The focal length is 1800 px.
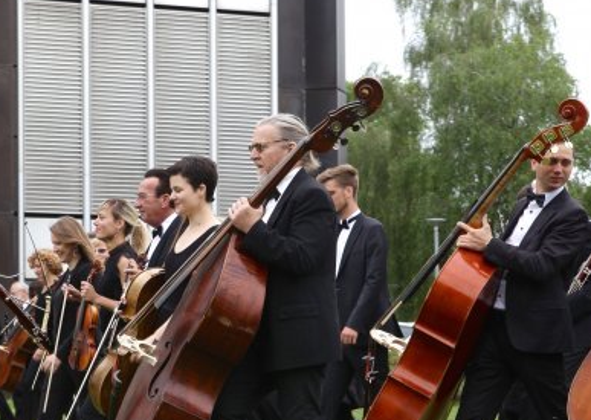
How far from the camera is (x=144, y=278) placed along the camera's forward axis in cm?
935

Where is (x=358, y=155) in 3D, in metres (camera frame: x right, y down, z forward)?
(1.94, -1.70, 56.11)

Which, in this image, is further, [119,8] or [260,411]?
[119,8]

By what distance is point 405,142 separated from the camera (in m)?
56.8

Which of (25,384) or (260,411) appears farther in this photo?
(25,384)

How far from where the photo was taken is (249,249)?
8374 mm

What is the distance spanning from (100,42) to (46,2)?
1296 millimetres

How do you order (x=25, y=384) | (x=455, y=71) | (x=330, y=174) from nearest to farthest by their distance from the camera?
1. (x=330, y=174)
2. (x=25, y=384)
3. (x=455, y=71)

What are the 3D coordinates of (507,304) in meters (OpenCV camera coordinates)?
(1.12, 0.50, 9.59)

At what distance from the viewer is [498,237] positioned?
986cm

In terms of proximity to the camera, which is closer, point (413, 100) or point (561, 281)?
point (561, 281)

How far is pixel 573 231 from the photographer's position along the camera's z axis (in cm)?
968

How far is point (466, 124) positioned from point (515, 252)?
46508 mm

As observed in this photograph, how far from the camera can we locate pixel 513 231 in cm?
995

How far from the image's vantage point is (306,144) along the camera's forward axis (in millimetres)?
8325

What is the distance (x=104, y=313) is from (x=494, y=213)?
47.0 m

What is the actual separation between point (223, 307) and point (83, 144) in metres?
26.1

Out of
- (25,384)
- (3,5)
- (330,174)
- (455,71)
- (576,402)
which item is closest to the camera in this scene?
(576,402)

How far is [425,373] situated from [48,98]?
82.0ft

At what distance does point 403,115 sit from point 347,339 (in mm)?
44092

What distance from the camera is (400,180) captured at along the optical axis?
184 ft

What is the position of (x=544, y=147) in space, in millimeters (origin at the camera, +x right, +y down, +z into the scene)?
(1348, -338, 9868)

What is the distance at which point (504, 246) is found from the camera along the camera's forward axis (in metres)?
9.40
